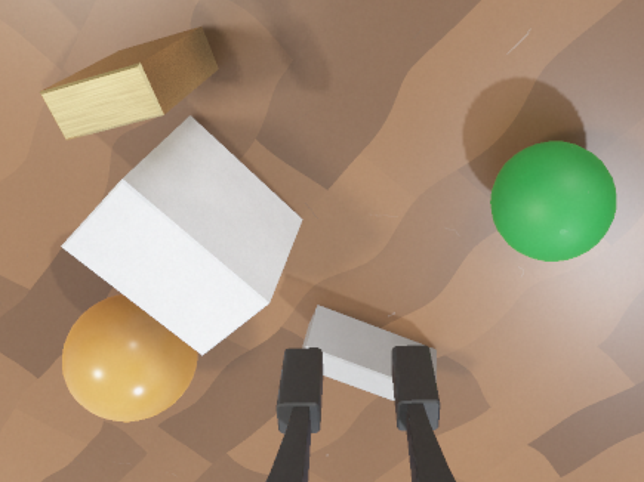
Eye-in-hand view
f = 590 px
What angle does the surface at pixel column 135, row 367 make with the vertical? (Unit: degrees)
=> 47
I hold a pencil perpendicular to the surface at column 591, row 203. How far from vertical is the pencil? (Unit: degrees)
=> 35
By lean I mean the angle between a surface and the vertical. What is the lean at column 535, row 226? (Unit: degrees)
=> 66
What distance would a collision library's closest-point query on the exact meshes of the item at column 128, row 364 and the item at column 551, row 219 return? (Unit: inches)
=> 5.6
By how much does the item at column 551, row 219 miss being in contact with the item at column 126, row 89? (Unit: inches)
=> 4.3
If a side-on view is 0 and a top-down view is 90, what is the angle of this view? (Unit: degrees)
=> 57
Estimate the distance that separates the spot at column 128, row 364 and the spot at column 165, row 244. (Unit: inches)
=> 2.9
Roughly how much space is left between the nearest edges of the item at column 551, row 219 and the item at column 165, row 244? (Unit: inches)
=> 3.1
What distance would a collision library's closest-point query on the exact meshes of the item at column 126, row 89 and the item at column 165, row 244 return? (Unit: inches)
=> 0.5
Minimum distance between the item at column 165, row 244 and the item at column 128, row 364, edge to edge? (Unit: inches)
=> 1.2
